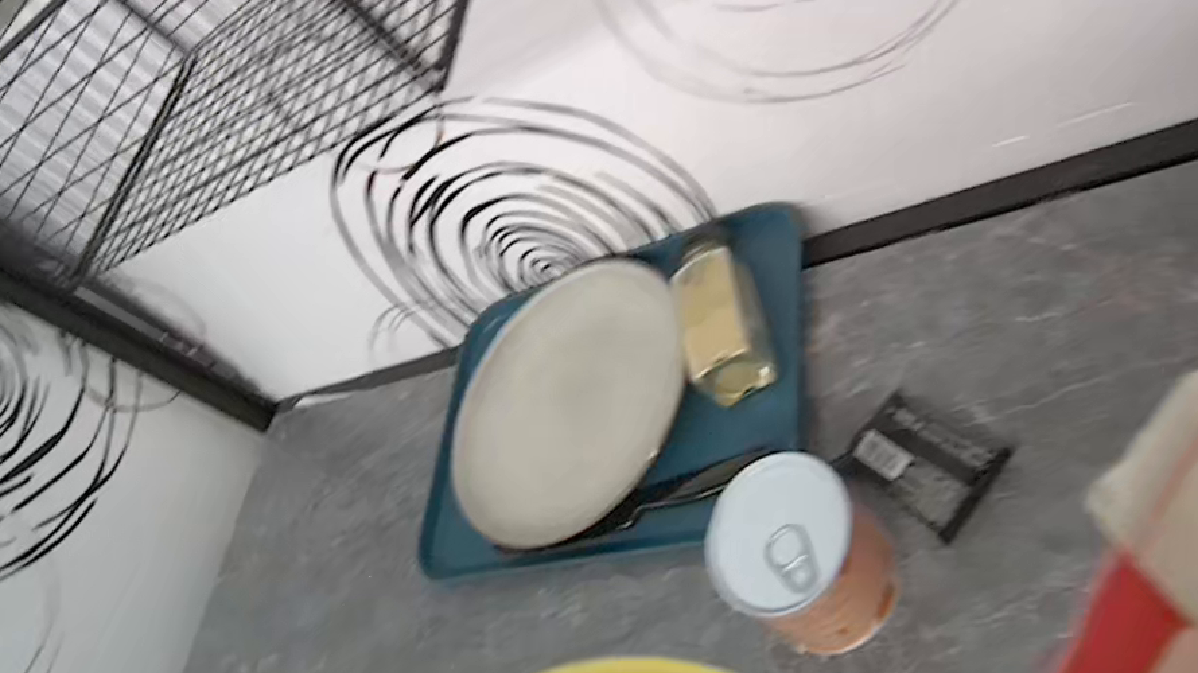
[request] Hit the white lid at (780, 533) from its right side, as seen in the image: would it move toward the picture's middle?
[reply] yes
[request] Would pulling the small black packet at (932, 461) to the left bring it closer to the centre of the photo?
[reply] yes
